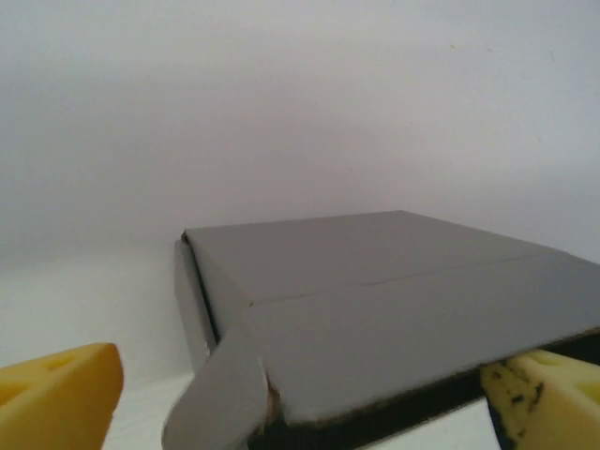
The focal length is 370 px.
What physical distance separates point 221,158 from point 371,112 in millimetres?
128

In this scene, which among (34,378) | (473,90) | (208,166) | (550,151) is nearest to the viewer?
(34,378)

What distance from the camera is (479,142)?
1.093 feet

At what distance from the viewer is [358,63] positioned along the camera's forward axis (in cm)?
28.7

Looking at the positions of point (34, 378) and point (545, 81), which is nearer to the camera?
point (34, 378)

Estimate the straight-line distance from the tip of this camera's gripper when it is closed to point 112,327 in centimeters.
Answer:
13.1

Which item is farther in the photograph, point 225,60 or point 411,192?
point 411,192

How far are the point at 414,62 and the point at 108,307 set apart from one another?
0.982 feet

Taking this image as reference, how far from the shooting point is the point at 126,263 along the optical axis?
0.190 m

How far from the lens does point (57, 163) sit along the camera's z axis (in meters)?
0.186

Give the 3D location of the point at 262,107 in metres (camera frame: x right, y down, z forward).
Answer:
(-0.023, -0.078, 0.243)

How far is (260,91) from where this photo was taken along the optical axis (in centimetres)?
24.5

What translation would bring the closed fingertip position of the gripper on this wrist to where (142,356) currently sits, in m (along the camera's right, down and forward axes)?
(-0.080, 0.032, 0.092)

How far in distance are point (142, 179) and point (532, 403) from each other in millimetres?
194

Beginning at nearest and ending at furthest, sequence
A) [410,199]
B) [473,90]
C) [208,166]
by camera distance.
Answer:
[208,166], [410,199], [473,90]

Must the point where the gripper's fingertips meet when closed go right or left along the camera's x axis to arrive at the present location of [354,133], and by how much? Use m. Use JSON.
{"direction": "right", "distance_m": 0.041}

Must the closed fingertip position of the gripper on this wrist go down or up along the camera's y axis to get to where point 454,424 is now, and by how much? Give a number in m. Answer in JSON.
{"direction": "down", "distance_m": 0.108}

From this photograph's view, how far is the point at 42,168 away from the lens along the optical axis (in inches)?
7.18

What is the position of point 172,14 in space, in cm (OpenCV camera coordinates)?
(-7.8, -13.2, 22.8)

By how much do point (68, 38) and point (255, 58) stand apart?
109 mm

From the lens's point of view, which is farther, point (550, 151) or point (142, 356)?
point (550, 151)

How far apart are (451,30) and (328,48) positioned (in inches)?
5.93

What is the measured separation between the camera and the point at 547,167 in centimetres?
37.3

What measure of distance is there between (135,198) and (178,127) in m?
0.050

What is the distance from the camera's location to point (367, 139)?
27.6 cm

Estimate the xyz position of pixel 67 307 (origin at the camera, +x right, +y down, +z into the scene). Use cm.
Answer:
(-11.0, 4.0, 17.6)

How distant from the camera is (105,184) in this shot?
0.193 metres
